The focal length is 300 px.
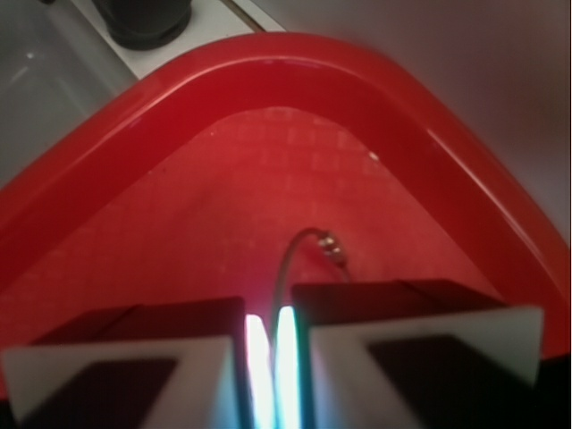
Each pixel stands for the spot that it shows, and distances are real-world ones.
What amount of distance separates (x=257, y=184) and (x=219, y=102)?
0.03 metres

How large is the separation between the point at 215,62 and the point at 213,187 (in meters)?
0.04

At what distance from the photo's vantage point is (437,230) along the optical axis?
0.09m

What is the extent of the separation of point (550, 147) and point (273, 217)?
0.238 feet

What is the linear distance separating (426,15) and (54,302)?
129mm

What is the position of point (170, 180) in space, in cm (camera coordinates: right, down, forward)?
(-3.1, -1.2, 9.0)

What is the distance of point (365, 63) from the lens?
8.2 centimetres

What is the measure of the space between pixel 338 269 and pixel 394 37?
0.221ft

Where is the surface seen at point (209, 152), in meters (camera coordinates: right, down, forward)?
(-0.019, -0.021, 0.092)

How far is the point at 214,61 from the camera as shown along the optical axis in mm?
81

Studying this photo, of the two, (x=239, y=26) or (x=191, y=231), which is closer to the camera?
(x=191, y=231)

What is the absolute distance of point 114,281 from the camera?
0.279 ft

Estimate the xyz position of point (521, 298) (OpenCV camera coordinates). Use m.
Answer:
(0.073, 0.023, 0.080)

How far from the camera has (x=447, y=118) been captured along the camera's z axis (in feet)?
0.26

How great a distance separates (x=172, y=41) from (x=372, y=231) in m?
0.10

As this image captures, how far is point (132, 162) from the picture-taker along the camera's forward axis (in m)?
0.09

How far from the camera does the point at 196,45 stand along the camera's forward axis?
0.354 ft

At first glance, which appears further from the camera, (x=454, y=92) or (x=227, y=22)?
(x=227, y=22)

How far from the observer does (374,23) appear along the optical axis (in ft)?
0.26

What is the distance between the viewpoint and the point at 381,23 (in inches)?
3.11

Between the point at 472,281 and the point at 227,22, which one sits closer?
the point at 472,281
